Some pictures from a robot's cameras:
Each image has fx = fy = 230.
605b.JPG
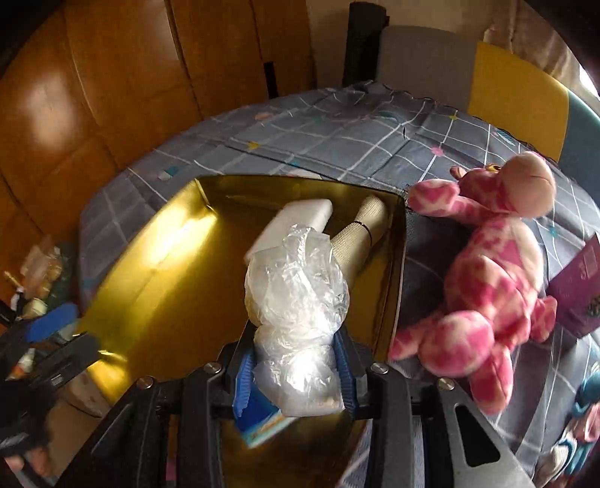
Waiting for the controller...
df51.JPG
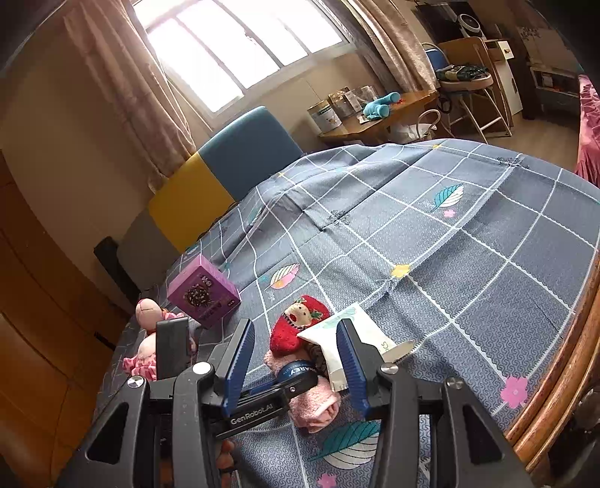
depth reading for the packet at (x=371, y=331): 22 centimetres
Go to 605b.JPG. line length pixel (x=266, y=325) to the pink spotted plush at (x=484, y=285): 14 centimetres
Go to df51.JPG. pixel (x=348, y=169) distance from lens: 53 centimetres
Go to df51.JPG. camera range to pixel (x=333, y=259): 38 centimetres
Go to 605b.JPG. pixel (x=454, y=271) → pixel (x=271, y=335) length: 15 centimetres
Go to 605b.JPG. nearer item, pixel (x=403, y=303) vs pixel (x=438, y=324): pixel (x=438, y=324)
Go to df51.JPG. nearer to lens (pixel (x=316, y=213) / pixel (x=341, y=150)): pixel (x=316, y=213)
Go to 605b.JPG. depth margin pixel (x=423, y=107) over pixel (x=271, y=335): 39 centimetres
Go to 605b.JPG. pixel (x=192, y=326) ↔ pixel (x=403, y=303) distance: 20 centimetres
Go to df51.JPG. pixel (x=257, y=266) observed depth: 51 centimetres
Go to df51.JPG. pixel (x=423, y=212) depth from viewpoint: 32 centimetres
